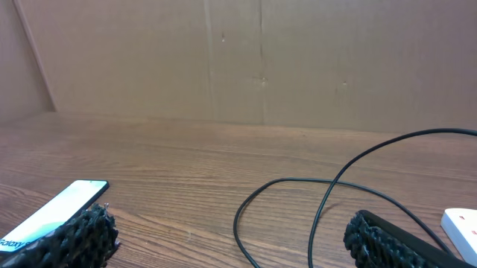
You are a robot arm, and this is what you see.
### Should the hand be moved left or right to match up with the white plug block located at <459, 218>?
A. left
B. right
B

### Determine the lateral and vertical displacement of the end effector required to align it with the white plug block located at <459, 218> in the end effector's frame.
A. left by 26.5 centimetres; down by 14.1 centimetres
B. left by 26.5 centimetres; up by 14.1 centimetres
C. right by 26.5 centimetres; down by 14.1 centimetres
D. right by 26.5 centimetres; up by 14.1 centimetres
C

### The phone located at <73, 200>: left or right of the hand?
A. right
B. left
B

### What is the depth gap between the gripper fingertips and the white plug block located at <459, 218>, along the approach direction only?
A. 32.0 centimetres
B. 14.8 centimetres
B

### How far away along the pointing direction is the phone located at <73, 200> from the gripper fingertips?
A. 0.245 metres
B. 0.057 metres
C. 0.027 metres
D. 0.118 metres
A

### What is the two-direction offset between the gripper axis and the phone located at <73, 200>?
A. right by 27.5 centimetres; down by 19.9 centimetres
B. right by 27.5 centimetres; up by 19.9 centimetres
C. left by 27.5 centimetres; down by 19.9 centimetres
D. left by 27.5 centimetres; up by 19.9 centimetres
C

